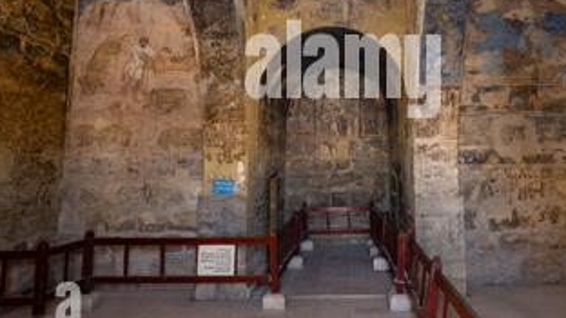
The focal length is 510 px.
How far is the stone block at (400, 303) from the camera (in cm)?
606.2
